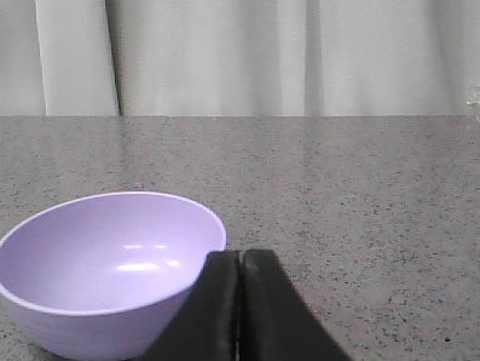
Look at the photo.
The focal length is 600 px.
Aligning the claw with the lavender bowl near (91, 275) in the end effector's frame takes 3.7 inches left and 5.7 inches down.
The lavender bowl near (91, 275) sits 11.3 inches from the gripper's fingertips.
